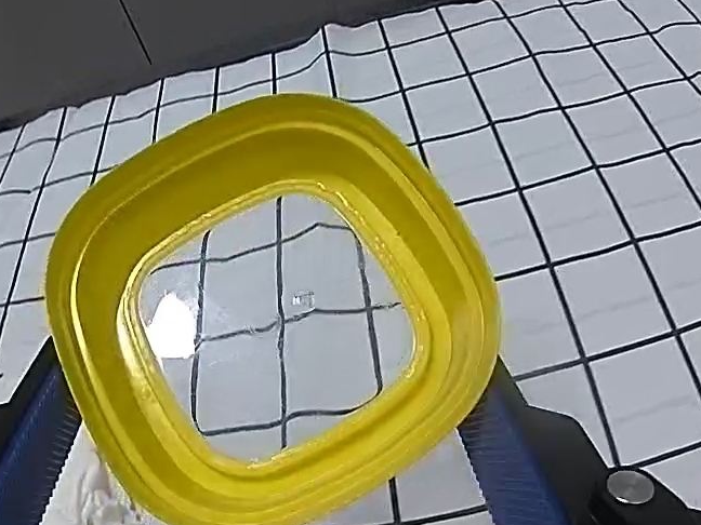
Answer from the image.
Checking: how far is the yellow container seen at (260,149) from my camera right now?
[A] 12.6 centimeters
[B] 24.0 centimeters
A
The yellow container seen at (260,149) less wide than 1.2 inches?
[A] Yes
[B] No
B
